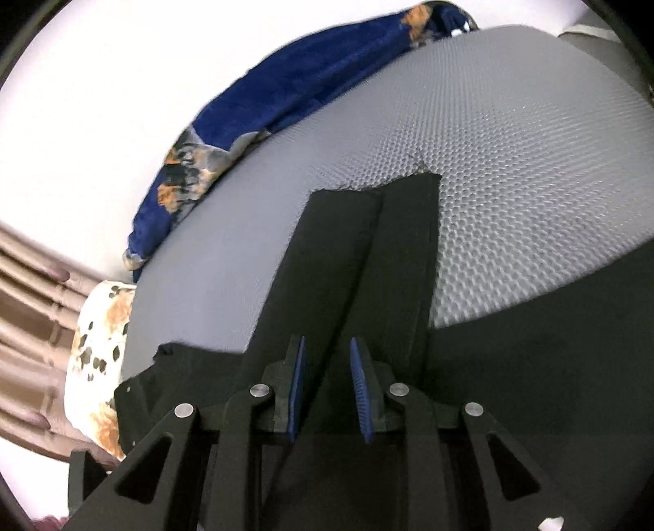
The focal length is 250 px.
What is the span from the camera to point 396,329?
134 millimetres

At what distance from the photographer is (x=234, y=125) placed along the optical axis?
327 mm

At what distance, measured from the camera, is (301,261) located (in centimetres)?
19.0

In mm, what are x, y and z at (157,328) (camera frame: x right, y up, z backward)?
(-333, -99, -411)

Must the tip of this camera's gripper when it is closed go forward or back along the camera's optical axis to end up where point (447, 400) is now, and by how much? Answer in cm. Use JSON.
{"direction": "back", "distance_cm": 2.4}

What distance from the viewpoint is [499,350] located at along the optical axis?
101mm

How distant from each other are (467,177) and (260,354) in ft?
0.639

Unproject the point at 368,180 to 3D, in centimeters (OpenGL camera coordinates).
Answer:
(3.6, 8.3, -20.1)

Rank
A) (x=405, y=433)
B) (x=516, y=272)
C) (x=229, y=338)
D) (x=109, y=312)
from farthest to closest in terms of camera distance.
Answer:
(x=109, y=312)
(x=229, y=338)
(x=516, y=272)
(x=405, y=433)

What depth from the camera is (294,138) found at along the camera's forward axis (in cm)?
31.4

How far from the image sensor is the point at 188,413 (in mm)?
64

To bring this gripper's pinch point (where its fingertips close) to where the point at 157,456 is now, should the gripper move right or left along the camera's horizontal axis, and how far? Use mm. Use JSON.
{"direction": "left", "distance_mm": 51}

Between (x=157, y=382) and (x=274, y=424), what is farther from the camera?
(x=157, y=382)

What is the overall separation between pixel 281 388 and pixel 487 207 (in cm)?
15.4

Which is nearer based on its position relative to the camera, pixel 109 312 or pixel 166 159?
pixel 166 159

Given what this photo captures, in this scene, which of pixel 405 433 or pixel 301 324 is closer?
pixel 405 433

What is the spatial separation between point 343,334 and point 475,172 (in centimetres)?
14.4

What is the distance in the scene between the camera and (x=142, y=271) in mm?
663

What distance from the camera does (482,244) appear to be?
128 millimetres

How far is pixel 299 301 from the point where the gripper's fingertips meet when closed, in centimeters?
5.3

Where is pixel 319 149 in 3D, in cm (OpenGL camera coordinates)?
(-0.7, 14.9, -26.5)

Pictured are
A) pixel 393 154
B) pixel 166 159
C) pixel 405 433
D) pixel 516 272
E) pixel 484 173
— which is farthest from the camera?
pixel 166 159

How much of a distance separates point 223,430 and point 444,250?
14.6 cm

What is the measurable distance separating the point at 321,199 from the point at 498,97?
199 millimetres

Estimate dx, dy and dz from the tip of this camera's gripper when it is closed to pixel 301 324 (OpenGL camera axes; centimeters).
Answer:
(-1.7, 0.6, -3.6)

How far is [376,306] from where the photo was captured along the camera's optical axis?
147mm

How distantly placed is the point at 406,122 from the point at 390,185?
0.264 ft
